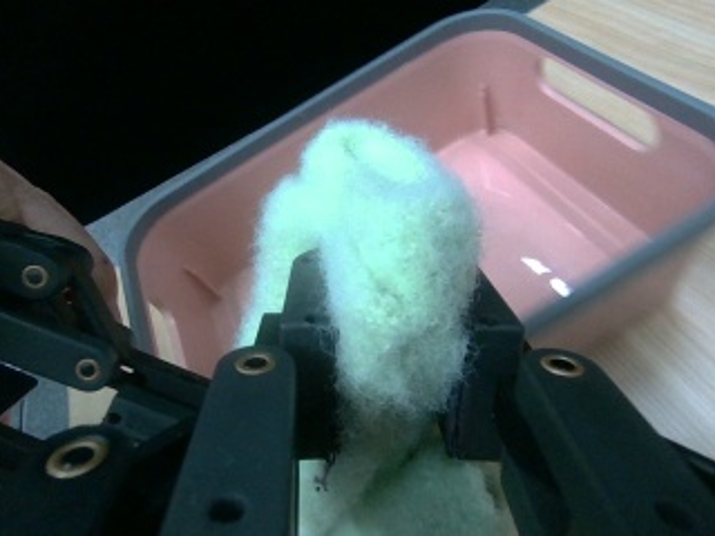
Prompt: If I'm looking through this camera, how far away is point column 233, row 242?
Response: 33.1 centimeters

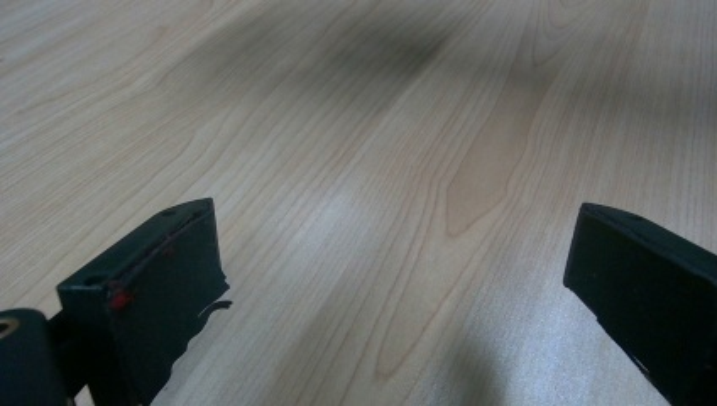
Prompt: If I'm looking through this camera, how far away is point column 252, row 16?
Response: 24.6 centimeters

